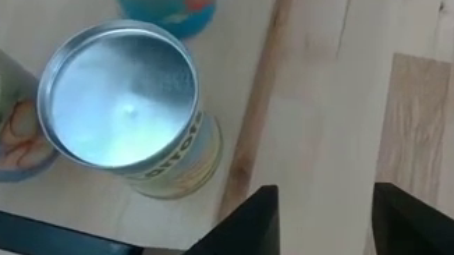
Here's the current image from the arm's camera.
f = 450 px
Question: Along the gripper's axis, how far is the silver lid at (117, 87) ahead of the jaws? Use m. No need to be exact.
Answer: 0.09

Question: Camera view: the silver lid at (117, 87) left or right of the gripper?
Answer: left

